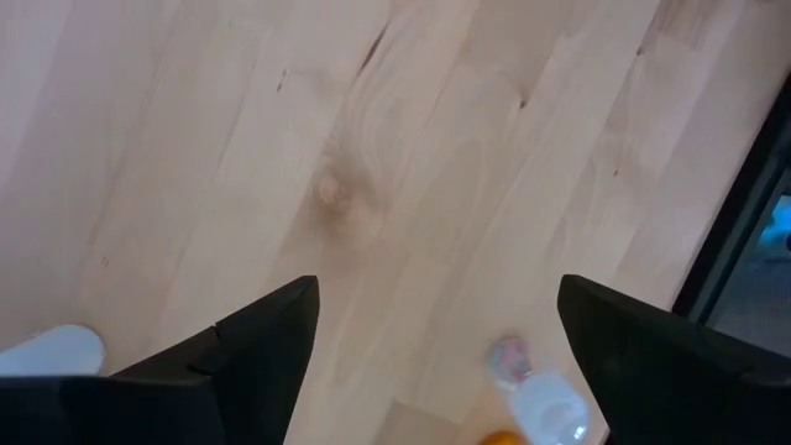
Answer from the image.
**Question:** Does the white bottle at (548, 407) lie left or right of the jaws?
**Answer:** Right

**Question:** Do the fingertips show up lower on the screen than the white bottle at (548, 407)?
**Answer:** No

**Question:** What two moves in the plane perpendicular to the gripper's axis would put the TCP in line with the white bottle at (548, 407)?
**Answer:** 2.3 inches right / 3.4 inches down

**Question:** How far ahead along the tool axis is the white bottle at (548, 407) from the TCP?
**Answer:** 1.9 inches

